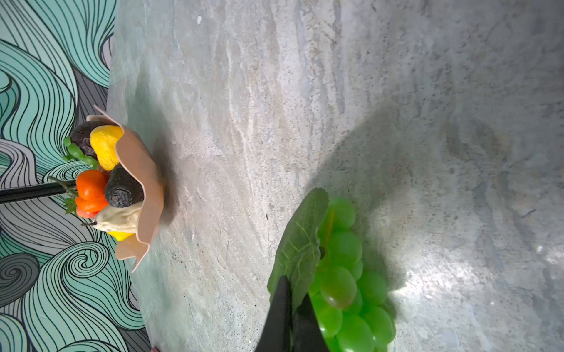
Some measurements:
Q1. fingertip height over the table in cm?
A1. 6.7 cm

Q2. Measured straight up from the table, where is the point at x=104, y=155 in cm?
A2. 7.2 cm

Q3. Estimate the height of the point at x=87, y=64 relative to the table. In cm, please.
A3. 3.1 cm

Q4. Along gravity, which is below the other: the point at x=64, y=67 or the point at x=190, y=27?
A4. the point at x=190, y=27

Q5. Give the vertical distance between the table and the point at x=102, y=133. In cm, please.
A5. 7.1 cm

